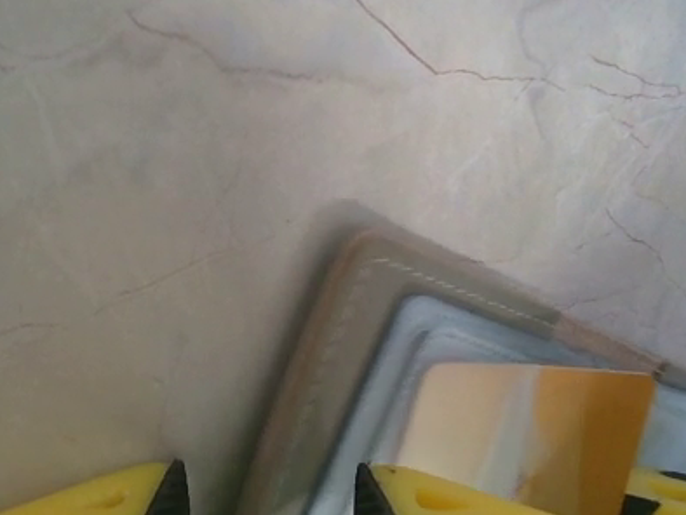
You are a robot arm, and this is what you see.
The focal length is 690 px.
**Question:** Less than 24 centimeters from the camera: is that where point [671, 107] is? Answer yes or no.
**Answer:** yes

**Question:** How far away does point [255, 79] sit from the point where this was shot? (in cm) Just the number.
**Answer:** 7.8

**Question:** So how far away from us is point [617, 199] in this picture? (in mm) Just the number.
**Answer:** 137

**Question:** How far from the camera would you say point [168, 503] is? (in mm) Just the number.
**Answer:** 80

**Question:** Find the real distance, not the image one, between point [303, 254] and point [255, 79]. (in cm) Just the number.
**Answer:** 2.5

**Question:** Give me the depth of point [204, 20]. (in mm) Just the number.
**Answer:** 72

